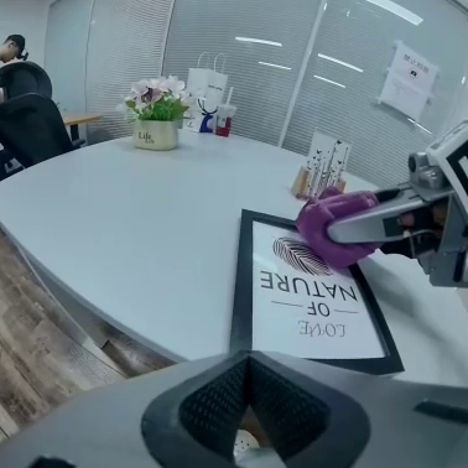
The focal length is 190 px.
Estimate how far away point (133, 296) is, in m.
0.136
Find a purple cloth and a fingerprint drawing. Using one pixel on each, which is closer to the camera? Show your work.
Purple cloth: pixel (334, 206), depth ≈ 18.7 cm
Fingerprint drawing: pixel (292, 251), depth ≈ 21.8 cm
Depths: 18.7 < 21.8
Answer: purple cloth
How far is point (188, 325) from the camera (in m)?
0.131
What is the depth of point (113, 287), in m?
0.136
